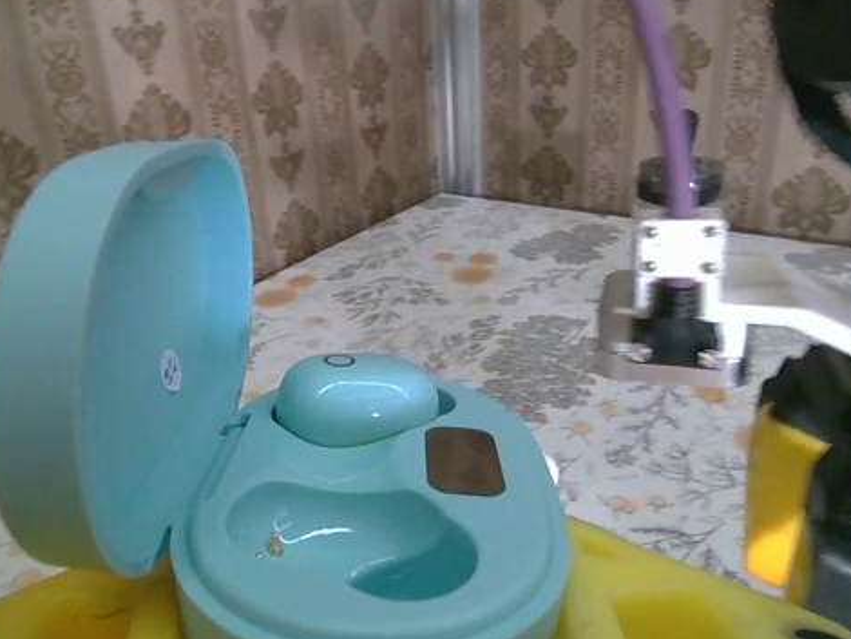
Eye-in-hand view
[request] Which direction, left or right, would a camera pan that heads away from the lid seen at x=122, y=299?
[reply] Right.
[request] Which side of the lid, right or left as the camera sees it, would you poke so that it slides farther from the seated earbud seen at x=339, y=399?
[reply] Right.
